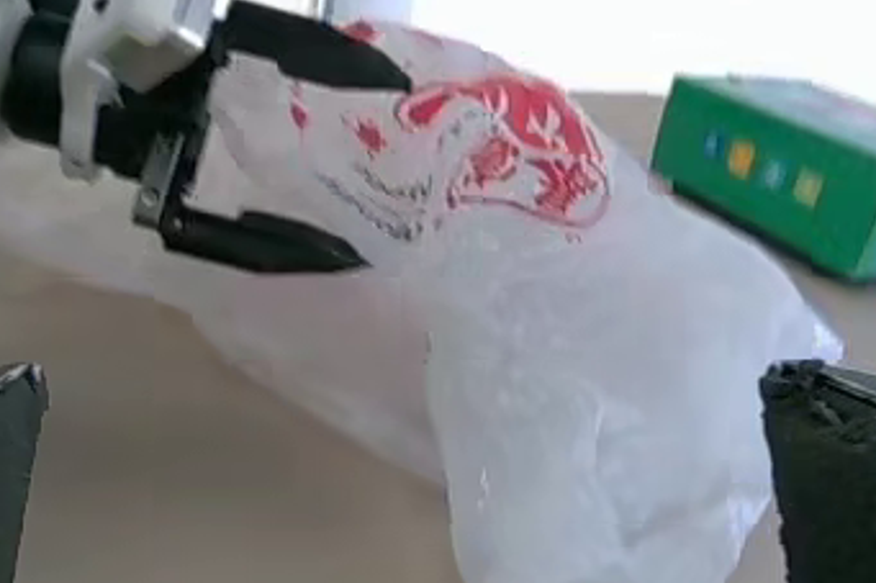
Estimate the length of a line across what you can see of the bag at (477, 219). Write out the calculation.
Physical span ≈ 14.6 cm
Edges: (317, 411), (574, 104)
Span in pixels = √((574 − 317)² + (411 − 104)²) = 400 px
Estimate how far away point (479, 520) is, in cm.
30.0
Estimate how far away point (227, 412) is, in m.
0.377
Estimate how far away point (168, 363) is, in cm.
40.0
